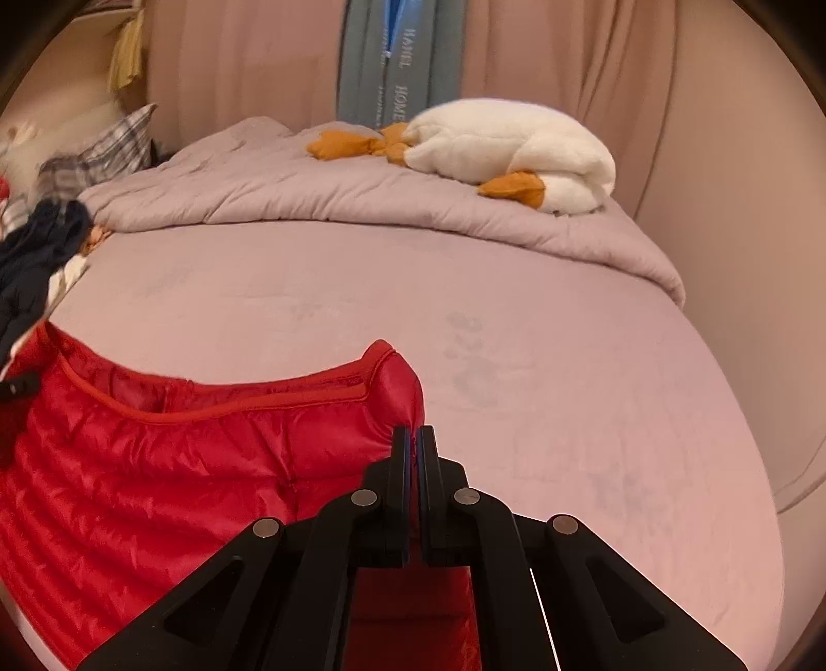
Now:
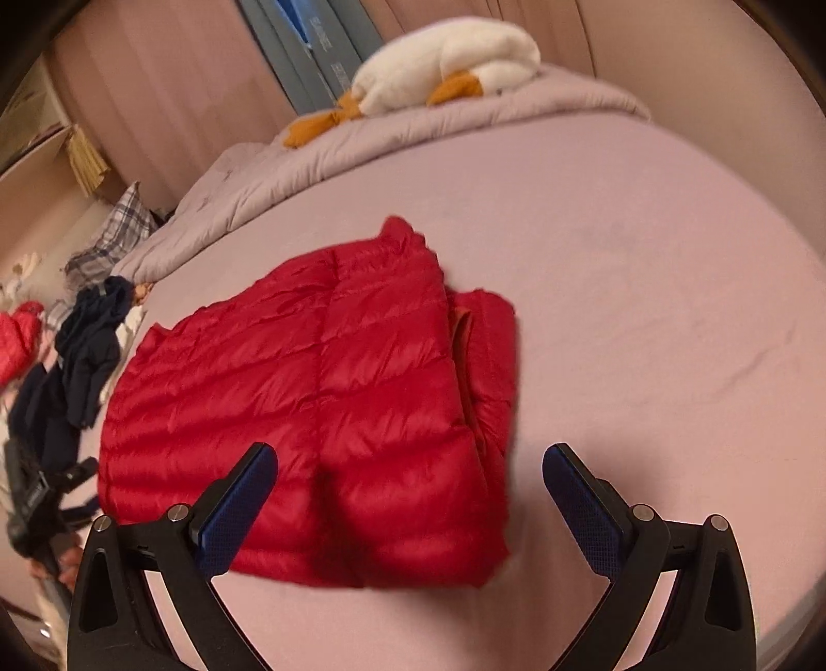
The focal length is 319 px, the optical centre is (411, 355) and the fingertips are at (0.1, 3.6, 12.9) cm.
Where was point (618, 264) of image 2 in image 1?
[616, 532]
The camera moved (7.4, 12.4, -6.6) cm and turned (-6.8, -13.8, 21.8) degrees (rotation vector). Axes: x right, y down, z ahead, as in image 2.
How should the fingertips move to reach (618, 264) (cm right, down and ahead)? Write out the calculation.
Match in image 1: (616, 532)
Lens distortion: too large to triangulate
Depth by eye ≈ 21.9 cm
Right of the camera ≈ 17.4 cm
Down from the camera ≈ -7.7 cm
Offset = (right, down, depth) - fingertips = (17.4, -7.7, 21.9) - (0.1, 3.6, 12.9) = (17.3, -11.3, 9.0) cm
Would closing now pinch that exact spot? no
